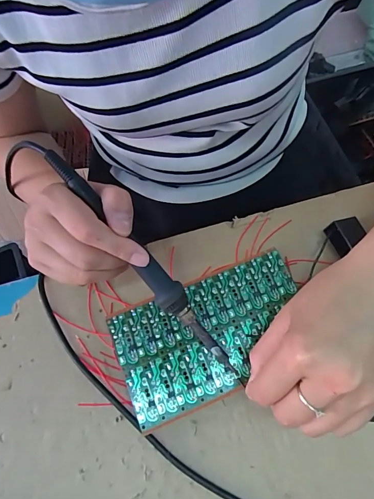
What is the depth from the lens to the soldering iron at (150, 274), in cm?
26.0
